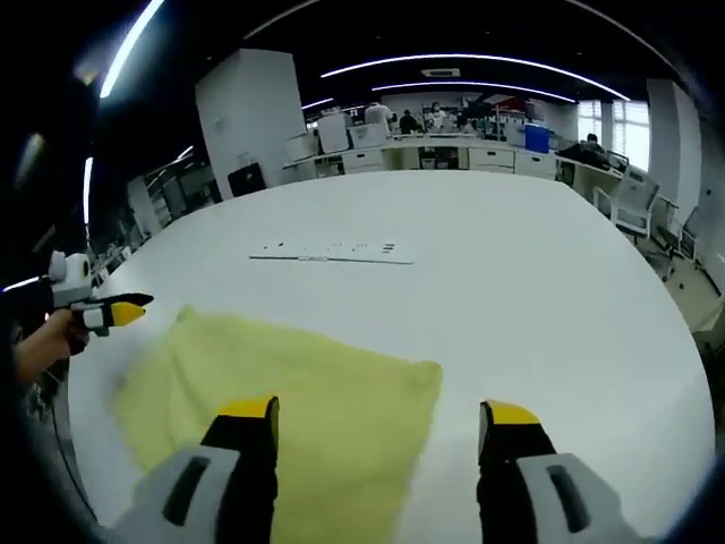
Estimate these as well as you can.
**Question:** So how far away from us is point (363, 241) in this picture?
**Answer:** around 0.360 m

**Question:** Tell me the distance from the viewpoint to point (391, 468).
**Answer:** around 0.116 m

**Question:** Which object lies further away from the lens, point (531, 302) or point (548, 136)?
**Answer:** point (548, 136)

**Question:** From this vantage point, how far off is point (350, 379)?
**Answer:** around 0.174 m

